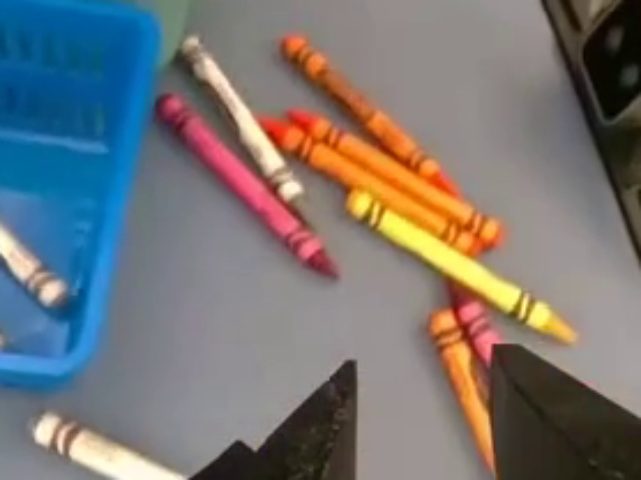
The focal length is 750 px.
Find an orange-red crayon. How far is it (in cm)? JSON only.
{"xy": [300, 54], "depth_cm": 28.7}
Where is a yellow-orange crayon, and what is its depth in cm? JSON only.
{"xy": [459, 266], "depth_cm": 25.7}
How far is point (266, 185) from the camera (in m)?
0.265
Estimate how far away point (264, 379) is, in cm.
23.2
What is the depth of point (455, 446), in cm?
23.5
